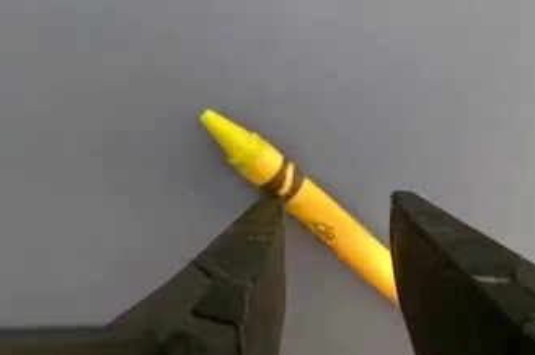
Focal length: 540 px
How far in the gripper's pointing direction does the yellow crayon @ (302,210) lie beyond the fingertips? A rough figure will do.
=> ~1 centimeter
